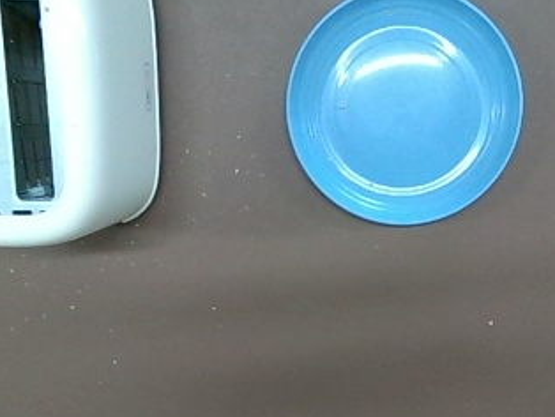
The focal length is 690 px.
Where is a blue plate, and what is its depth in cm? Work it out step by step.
Position in the image: (403, 103)
Endpoints: (287, 104), (522, 104)
Apparent size = 522 - 287 = 235 px
Physical size: about 19.8 cm
Depth = focal length * physical size / apparent size = 690 * 19.8 / 235 = 58.1 cm
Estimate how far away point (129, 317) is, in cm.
63.6
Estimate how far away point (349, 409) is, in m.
0.656
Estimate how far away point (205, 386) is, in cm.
65.0
